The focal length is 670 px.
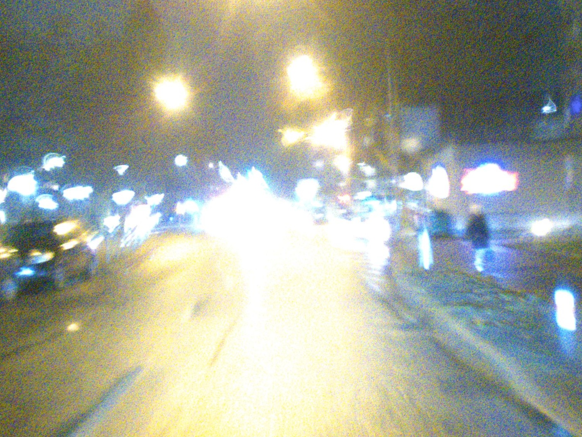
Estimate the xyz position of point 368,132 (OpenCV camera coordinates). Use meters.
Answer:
(5.02, -5.34, 43.31)

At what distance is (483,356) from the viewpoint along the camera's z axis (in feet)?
23.2

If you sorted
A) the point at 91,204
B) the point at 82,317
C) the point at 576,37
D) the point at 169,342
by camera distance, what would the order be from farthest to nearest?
the point at 91,204 → the point at 82,317 → the point at 169,342 → the point at 576,37

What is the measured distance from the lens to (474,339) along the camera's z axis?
743cm

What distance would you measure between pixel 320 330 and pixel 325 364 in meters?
1.87

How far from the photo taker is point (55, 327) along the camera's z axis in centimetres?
891

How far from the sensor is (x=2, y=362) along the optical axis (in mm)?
6839

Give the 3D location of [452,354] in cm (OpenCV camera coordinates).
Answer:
(173, 139, 711)

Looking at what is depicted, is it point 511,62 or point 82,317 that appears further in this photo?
point 82,317

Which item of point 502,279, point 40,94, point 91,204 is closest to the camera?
point 502,279

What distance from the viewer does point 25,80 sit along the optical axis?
48.9 metres

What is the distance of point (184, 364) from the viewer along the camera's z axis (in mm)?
6718

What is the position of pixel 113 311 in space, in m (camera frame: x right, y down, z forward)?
(-2.74, 1.37, 10.43)

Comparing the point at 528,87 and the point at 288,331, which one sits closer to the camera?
the point at 528,87

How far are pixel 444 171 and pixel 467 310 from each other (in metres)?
28.5

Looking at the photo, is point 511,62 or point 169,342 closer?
point 511,62

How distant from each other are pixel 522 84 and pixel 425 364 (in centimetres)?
288

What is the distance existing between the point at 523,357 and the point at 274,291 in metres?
6.84

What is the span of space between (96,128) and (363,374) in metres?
51.5

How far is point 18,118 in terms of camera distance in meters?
49.2

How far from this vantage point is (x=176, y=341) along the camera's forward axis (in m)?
7.78

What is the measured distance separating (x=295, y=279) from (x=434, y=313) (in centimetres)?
573

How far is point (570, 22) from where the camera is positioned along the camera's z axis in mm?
6481
